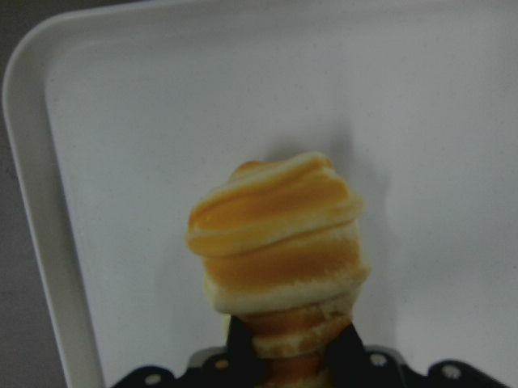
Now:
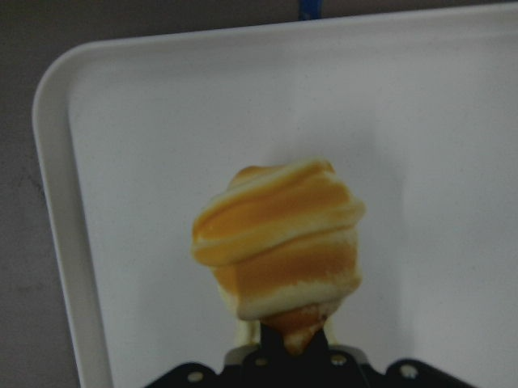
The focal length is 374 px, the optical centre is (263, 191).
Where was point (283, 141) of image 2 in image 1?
[290, 124]
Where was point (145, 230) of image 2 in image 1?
[135, 228]
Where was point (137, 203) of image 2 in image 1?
[125, 197]
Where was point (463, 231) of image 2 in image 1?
[502, 227]
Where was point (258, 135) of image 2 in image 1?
[261, 118]
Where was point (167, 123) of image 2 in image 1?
[156, 105]
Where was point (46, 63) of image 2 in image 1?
[18, 39]
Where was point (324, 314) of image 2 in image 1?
moved
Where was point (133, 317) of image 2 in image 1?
[126, 323]
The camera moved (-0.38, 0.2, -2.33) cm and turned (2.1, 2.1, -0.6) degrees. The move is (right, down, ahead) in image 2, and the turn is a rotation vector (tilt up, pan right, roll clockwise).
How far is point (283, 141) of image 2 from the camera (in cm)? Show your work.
In image 1: (290, 124)
Lens distortion: small
With the camera's turn undone = (290, 124) rotated by (-2.1, -2.1, 0.6) degrees = (277, 138)
Disparity in x = 277 - 283 = -6 px, too small to triangulate
Depth ≈ 17.3 cm
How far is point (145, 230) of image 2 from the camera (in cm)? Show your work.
In image 1: (135, 228)
Lens distortion: small
With the camera's turn undone = (135, 228) rotated by (-2.1, -2.1, 0.6) degrees = (118, 241)
Disparity in x = 118 - 145 = -27 px
Pixels from centre = 118 - 263 = -145 px
Depth = (focal length * move right - pixels from centre * move ahead) / disparity = (374 * (-0.38) - (-145) * (-2.33)) / (-27) = (-142.12 - 337.85) / (-27) = -479.97 / (-27) = 17.8 cm
